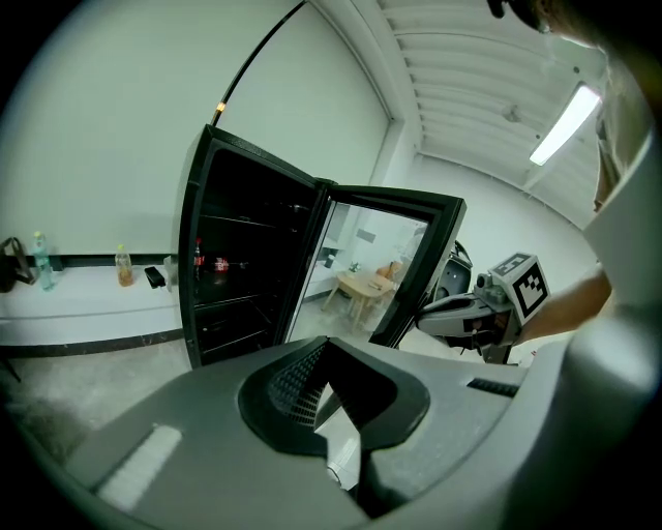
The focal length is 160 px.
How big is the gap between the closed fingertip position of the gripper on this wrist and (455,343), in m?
0.223

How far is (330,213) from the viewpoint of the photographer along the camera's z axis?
49.4 cm

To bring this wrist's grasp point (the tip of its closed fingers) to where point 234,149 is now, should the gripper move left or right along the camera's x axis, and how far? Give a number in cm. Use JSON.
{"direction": "left", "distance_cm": 19.1}

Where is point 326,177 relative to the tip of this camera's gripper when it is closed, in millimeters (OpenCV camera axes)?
(-27, -839, 1252)

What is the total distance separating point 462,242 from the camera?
210.8 centimetres

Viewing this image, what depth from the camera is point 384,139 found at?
67.78 inches

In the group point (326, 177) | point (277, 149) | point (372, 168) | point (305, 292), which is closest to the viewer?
point (305, 292)

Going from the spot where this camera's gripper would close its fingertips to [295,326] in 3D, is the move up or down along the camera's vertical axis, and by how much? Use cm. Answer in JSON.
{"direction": "down", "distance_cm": 22.2}

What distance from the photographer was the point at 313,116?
95.2cm

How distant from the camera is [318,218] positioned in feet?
1.626

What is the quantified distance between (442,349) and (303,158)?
2.710m

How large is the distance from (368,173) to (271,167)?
1874 millimetres

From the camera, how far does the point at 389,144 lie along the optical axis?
1.713m

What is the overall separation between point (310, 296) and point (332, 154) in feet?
4.362

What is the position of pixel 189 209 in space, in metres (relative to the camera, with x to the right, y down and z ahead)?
(-0.259, -0.097, 0.228)

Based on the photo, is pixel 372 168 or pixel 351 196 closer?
pixel 351 196

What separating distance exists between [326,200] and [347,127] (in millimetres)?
1332

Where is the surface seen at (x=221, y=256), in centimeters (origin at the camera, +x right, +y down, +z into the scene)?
(-44.2, -2.1, 57.5)

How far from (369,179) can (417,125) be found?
128.7 cm

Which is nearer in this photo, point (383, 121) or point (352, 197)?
point (352, 197)

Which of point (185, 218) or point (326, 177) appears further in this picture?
point (326, 177)

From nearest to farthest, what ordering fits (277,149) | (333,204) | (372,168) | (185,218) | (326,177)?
(185,218), (333,204), (277,149), (326,177), (372,168)

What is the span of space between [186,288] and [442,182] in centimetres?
332.2

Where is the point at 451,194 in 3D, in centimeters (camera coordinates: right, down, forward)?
(210.2, -114.8, 214.0)

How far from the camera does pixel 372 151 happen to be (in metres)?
1.676

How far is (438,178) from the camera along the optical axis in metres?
2.227

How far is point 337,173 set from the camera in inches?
56.81
